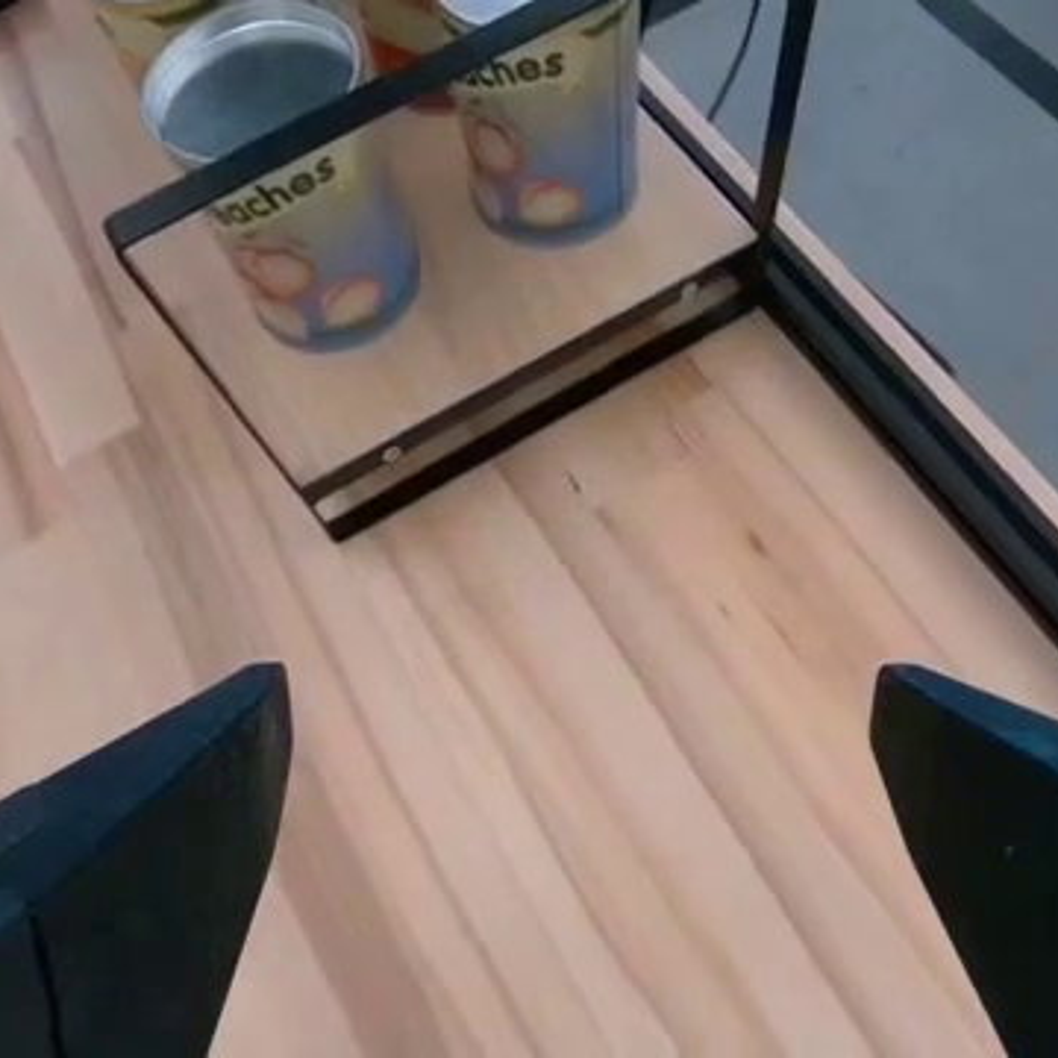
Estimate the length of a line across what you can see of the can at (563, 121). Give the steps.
Real span ≈ 6.2 cm
Edge pixels: (459, 121), (636, 121)
Span in the image = 636 - 459 = 177 px
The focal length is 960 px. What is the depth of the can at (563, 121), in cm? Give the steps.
Depth = focal length · real span / span in the image = 960 · 6.2 / 177 = 33.6 cm
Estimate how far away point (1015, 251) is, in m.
1.373
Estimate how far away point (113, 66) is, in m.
0.513
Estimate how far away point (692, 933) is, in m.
0.314
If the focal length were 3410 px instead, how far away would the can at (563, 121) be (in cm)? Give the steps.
Depth = focal length · real span / span in the image = 3410 · 6.2 / 177 = 119.4 cm
